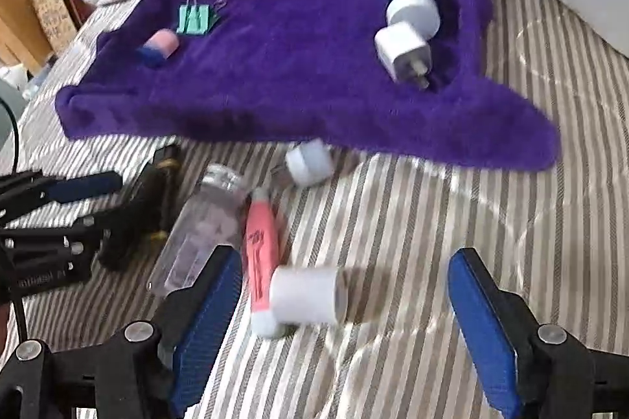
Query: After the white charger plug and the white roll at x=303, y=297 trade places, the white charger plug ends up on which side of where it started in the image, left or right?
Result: left
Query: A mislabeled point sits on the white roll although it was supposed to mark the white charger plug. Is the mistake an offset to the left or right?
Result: left
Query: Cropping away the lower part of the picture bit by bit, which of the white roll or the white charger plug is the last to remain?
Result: the white charger plug
